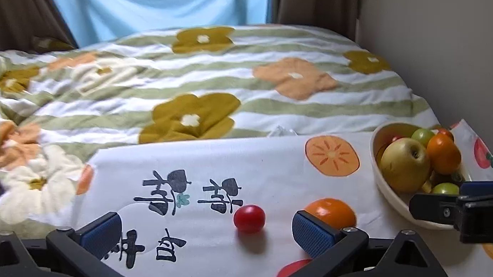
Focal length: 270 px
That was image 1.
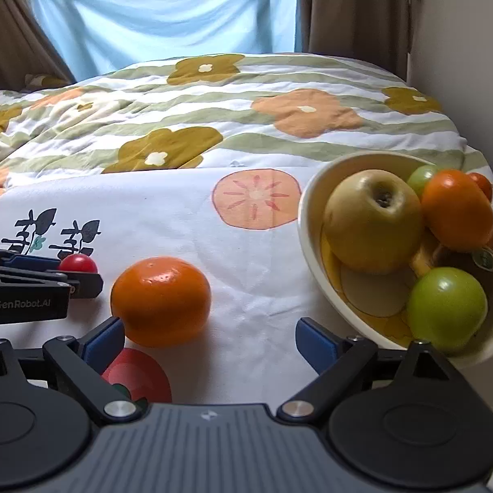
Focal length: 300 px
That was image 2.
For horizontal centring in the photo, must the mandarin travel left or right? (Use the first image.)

Left

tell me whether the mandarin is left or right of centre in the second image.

Left

